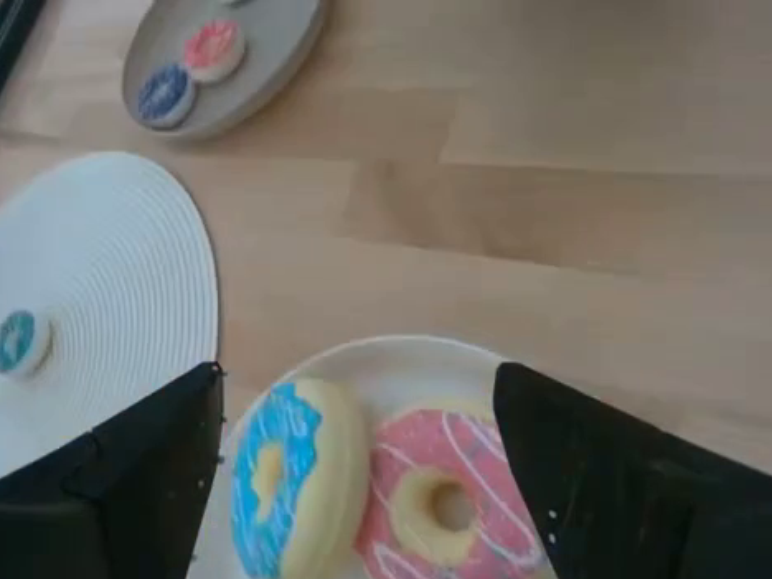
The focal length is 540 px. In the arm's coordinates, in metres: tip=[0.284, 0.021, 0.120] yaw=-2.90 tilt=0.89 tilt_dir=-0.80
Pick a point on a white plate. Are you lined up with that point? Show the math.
White plate: pixel (406, 371)
Where the gripper would land if lowered straight down: (523, 446)
Error right in the image ≈ -0.043 m
Error up in the image ≈ 0.032 m
Image right, in the arm's axes = (cos(yaw), sin(yaw)) = (cos(-2.90), sin(-2.90)) = (-0.971, -0.239)
Image up, in the arm's axes = (-sin(yaw), cos(yaw)) = (0.239, -0.971)
Move = error right × image right + error up × image up = -0.043 × (-0.971, -0.239) + 0.032 × (0.239, -0.971) = (0.049, -0.021) m
Target = tip + move = (0.284, 0.021) + (0.049, -0.021) = (0.333, 0.000) m
Distance to move = √(0.049² + (-0.021)²) = 0.053 m
Lined up (within 0.02 m)? 0.053 ≥ 0.02, so no
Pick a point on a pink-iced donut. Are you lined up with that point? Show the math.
Pink-iced donut: pixel (439, 446)
Where the gripper would land if lowered straight down: (523, 446)
Error right in the image ≈ -0.024 m
Error up in the image ≈ -0.001 m
Image right, in the arm's axes = (cos(yaw), sin(yaw)) = (cos(-2.90), sin(-2.90)) = (-0.971, -0.239)
Image up, in the arm's axes = (-sin(yaw), cos(yaw)) = (0.239, -0.971)
Move = error right × image right + error up × image up = -0.024 × (-0.971, -0.239) + (-0.001) × (0.239, -0.971) = (0.023, 0.007) m
Target = tip + move = (0.284, 0.021) + (0.023, 0.007) = (0.307, 0.028) m
Distance to move = √(0.023² + 0.007²) = 0.024 m
Lined up (within 0.02 m)? 0.024 ≥ 0.02, so no
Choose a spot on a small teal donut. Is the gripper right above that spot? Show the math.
Small teal donut: pixel (20, 337)
Where the gripper would land if lowered straight down: (523, 446)
Error right in the image ≈ -0.325 m
Error up in the image ≈ 0.088 m
Image right, in the arm's axes = (cos(yaw), sin(yaw)) = (cos(-2.90), sin(-2.90)) = (-0.971, -0.239)
Image up, in the arm's axes = (-sin(yaw), cos(yaw)) = (0.239, -0.971)
Move = error right × image right + error up × image up = -0.325 × (-0.971, -0.239) + 0.088 × (0.239, -0.971) = (0.337, -0.008) m
Target = tip + move = (0.284, 0.021) + (0.337, -0.008) = (0.621, 0.013) m
Distance to move = √(0.337² + (-0.008)²) = 0.337 m
Lined up (within 0.02 m)? 0.337 ≥ 0.02, so no
